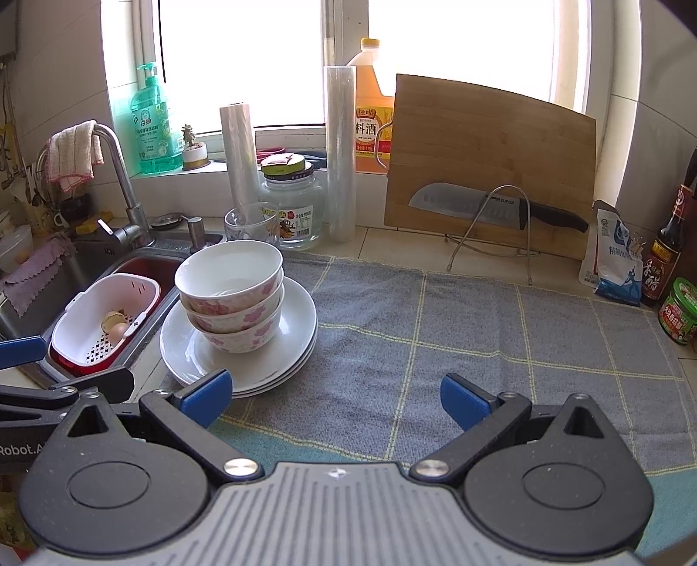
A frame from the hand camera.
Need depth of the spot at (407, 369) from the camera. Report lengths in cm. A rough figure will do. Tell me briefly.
The spot at (407, 369) has a depth from the camera of 35 cm.
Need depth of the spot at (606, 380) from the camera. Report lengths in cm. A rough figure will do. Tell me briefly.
The spot at (606, 380) has a depth from the camera of 31 cm.
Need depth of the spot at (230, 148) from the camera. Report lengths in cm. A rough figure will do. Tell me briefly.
The spot at (230, 148) has a depth from the camera of 49 cm.
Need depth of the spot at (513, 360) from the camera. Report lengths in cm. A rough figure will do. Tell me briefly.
The spot at (513, 360) has a depth from the camera of 35 cm.
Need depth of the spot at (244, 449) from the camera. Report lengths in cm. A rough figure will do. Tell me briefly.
The spot at (244, 449) has a depth from the camera of 28 cm.
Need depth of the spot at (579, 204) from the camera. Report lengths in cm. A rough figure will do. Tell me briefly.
The spot at (579, 204) has a depth from the camera of 41 cm.
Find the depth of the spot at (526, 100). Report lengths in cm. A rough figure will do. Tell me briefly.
From the viewpoint of this photo, the spot at (526, 100) is 38 cm away.
